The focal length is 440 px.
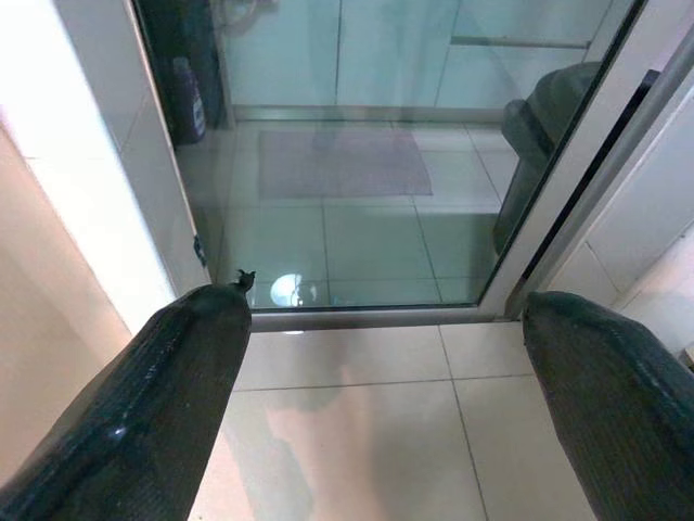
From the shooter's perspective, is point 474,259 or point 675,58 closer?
point 675,58

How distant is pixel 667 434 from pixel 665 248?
29.14 inches

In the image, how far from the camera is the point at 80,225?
0.484 meters

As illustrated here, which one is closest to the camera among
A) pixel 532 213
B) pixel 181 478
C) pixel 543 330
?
pixel 181 478

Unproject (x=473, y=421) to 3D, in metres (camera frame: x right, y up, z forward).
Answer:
(0.239, -0.315, 0.859)

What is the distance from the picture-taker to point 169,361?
67 millimetres

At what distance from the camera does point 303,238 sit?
883 mm

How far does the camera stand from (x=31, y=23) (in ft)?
1.066

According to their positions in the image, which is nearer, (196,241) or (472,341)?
(196,241)

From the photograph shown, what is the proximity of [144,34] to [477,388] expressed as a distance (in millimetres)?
816

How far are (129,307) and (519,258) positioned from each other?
28.09 inches

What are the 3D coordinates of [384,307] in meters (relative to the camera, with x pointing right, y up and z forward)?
(0.076, -0.108, 1.001)

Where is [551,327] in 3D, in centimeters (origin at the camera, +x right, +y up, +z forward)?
(4.0, -1.4, 8.8)

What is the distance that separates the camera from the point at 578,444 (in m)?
0.079

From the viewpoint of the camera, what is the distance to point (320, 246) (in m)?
0.893

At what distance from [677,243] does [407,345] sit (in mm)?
510

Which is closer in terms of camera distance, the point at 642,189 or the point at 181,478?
the point at 181,478

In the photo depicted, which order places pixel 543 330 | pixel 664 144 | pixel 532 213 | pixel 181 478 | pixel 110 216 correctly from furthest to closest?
pixel 532 213, pixel 664 144, pixel 110 216, pixel 543 330, pixel 181 478

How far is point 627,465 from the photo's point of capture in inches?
2.61

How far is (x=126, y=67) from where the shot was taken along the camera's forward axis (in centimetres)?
41.6

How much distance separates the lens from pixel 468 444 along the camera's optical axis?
835mm

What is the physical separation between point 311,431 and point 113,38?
0.690 metres

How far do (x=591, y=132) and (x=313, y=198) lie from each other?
19.11 inches
